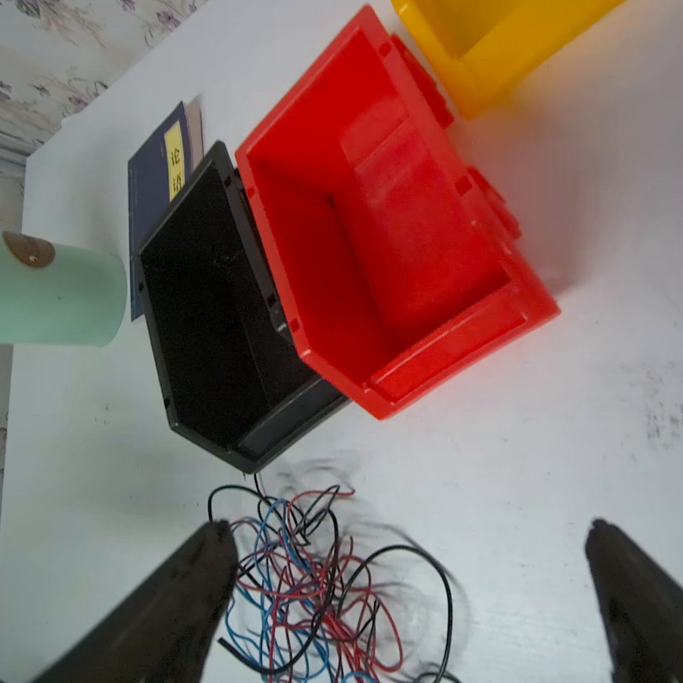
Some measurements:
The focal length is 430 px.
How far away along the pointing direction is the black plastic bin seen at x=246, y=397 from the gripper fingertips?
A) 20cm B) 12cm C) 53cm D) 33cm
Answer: A
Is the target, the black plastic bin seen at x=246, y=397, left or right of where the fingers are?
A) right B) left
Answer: B
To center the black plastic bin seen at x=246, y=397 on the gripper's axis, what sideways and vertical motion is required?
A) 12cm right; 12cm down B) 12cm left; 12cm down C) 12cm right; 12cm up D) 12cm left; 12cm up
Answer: B
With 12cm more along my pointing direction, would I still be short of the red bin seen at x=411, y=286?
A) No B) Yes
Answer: B
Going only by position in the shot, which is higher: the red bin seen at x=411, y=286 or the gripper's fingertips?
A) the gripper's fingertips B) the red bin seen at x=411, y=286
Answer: B
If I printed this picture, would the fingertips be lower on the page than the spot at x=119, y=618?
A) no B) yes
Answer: A
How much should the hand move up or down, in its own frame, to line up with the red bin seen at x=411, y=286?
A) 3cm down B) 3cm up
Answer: A
